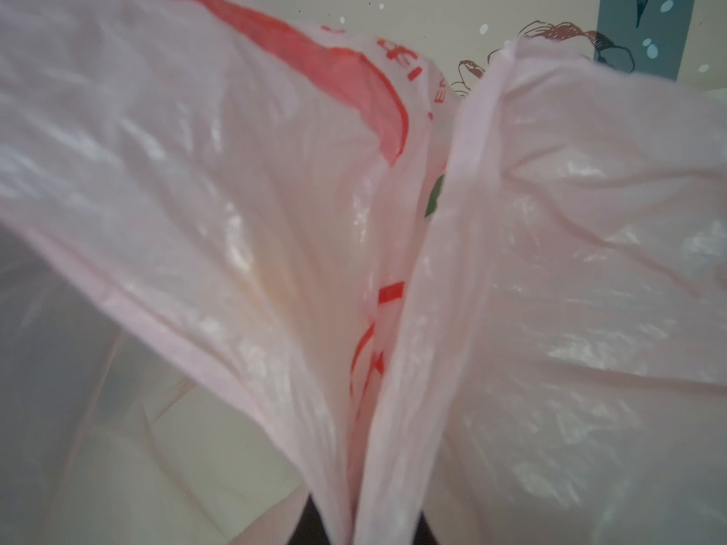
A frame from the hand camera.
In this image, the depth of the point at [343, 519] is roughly 6.8 centimetres.
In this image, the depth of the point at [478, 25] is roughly 41.8 centimetres.
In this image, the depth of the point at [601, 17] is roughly 36.9 centimetres.
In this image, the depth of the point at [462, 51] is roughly 44.6 centimetres.
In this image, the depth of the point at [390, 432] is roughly 8.5 centimetres.
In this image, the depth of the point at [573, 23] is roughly 38.1 centimetres.
